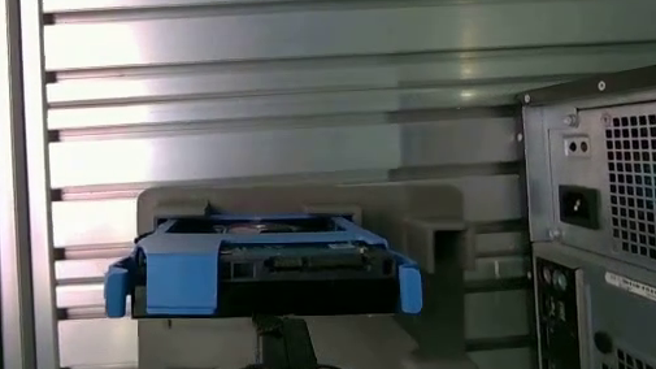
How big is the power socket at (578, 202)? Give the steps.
Actual size ≈ 2.5 cm
Edges: (577, 226), (579, 185)
Size in the image = sqrt((579 - 577)^2 + (226 - 185)^2) = 41 px
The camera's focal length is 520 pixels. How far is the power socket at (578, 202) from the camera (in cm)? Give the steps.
Distance = focal length * actual size / size in the image = 520 * 2.5 / 41 = 31.7 cm
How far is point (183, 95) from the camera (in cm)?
35.0
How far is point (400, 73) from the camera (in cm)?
35.3
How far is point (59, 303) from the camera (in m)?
0.343
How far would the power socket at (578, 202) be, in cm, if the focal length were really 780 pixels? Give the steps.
Distance = focal length * actual size / size in the image = 780 * 2.5 / 41 = 47.6 cm
